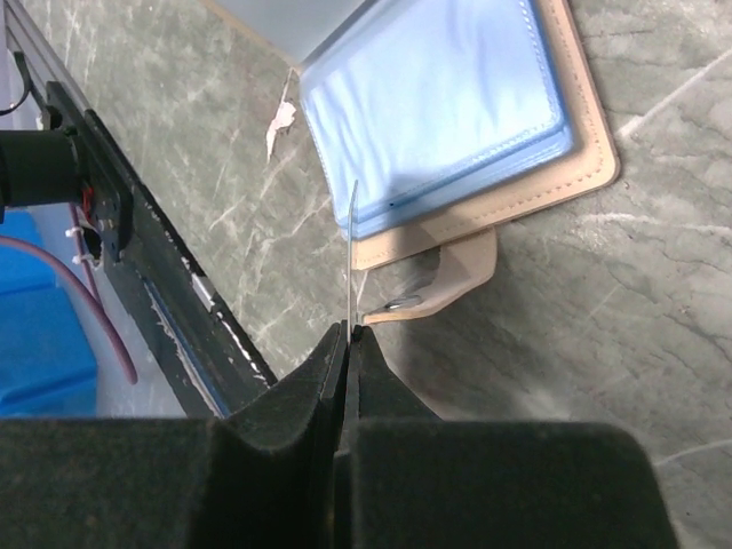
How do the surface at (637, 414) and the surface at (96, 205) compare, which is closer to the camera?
surface at (637, 414)
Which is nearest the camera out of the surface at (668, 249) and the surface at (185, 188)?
surface at (668, 249)
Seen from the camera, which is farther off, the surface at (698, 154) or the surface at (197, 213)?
surface at (197, 213)
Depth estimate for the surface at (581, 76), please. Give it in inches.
4.8
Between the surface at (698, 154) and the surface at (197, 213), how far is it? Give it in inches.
10.5
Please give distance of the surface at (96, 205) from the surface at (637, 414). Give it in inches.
17.0
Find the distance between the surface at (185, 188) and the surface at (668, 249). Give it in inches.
10.7
